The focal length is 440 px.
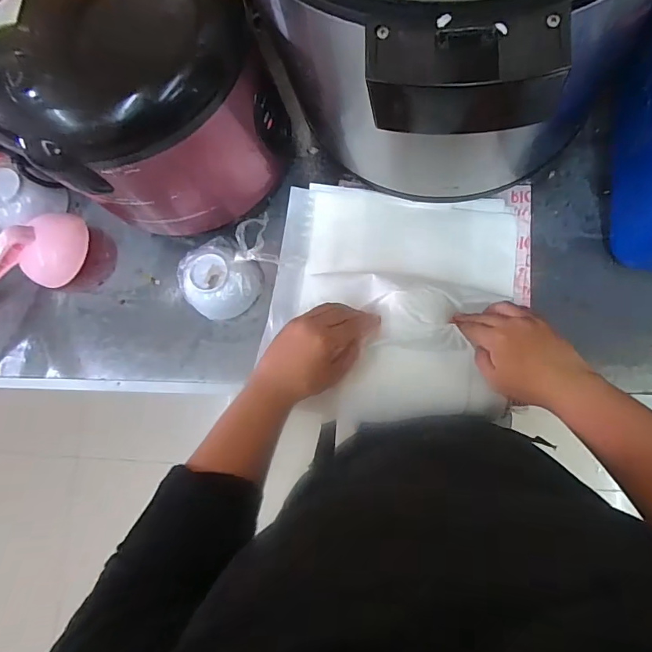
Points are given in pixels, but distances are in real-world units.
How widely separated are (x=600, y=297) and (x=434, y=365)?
0.723ft

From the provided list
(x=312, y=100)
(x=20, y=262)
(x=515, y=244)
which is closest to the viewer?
(x=312, y=100)

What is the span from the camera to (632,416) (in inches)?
14.67

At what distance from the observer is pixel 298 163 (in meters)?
0.596

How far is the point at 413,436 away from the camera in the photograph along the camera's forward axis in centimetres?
38.7

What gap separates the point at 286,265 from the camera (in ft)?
1.821

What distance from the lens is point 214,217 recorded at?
0.560 metres

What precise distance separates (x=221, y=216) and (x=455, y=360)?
0.335 metres

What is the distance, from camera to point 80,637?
1.048 ft

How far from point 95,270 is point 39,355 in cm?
12.7

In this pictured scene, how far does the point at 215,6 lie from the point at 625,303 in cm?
52.8

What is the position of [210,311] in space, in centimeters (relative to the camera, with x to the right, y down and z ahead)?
(-13.1, -1.9, 53.6)

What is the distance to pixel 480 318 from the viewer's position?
1.436 feet

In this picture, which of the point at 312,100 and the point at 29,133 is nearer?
the point at 29,133

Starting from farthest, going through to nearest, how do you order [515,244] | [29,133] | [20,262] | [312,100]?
[20,262], [515,244], [312,100], [29,133]

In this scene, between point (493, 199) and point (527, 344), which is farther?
point (493, 199)

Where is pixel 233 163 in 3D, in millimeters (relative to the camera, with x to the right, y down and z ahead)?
(-102, -186, 510)

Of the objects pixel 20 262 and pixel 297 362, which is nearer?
pixel 297 362

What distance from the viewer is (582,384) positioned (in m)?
0.397

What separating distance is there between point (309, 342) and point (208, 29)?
0.964ft

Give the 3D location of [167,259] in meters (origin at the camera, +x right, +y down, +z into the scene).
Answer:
(-0.205, -0.091, 0.609)

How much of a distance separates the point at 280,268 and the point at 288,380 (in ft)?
0.550

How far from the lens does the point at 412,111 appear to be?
283 millimetres
